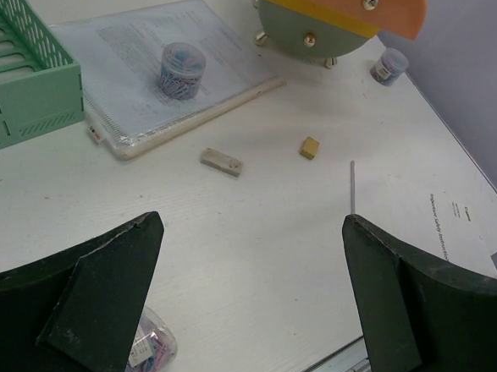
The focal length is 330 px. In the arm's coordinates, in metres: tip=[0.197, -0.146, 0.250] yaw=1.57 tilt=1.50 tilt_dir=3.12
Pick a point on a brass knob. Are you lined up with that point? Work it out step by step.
Brass knob: at (372, 0)
Spot straight below the gripper: (165, 326)
Error right in the picture ≈ 0.165 m
Error up in the picture ≈ 0.373 m
Picture right, in the arm's axes = (cos(yaw), sin(yaw)) = (cos(1.57), sin(1.57)) = (0.001, 1.000)
Picture up, in the arm's axes = (-sin(yaw), cos(yaw)) = (-1.000, 0.001)
Move = error right × picture right + error up × picture up = 0.165 × (0.001, 1.000) + 0.373 × (-1.000, 0.001) = (-0.373, 0.165) m
New position = tip + move = (0.197, -0.146) + (-0.373, 0.165) = (-0.176, 0.019) m
Distance to move = √((-0.373)² + 0.165²) = 0.408 m
Lined up (within 0.02 m)? 0.408 ≥ 0.02, so no
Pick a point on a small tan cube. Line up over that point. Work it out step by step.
Small tan cube: at (309, 148)
Spot straight below the gripper: (165, 326)
Error right in the picture ≈ 0.169 m
Error up in the picture ≈ 0.271 m
Picture right, in the arm's axes = (cos(yaw), sin(yaw)) = (cos(1.57), sin(1.57)) = (0.001, 1.000)
Picture up, in the arm's axes = (-sin(yaw), cos(yaw)) = (-1.000, 0.001)
Move = error right × picture right + error up × picture up = 0.169 × (0.001, 1.000) + 0.271 × (-1.000, 0.001) = (-0.271, 0.169) m
New position = tip + move = (0.197, -0.146) + (-0.271, 0.169) = (-0.074, 0.023) m
Distance to move = √((-0.271)² + 0.169²) = 0.319 m
Lined up before the move (within 0.02 m)? 0.319 ≥ 0.02, so no
